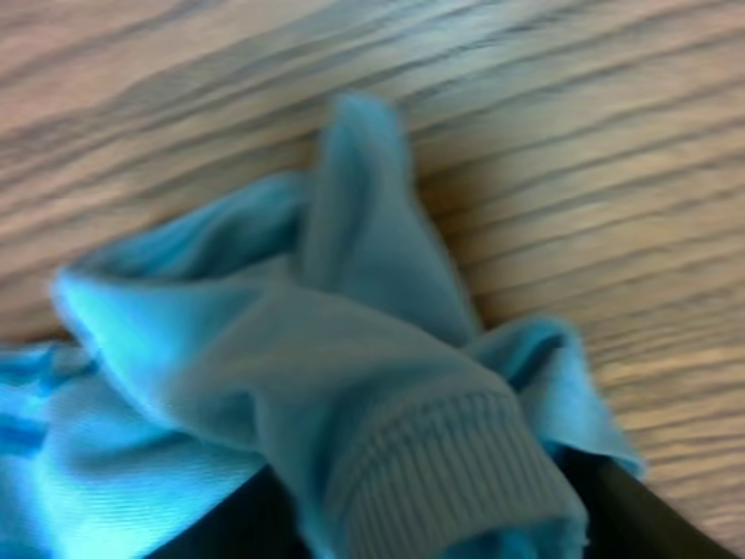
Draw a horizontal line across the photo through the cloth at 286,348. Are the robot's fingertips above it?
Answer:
no
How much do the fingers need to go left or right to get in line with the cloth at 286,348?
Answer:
left 2.9 centimetres
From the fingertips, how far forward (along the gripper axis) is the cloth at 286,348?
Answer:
0.8 centimetres
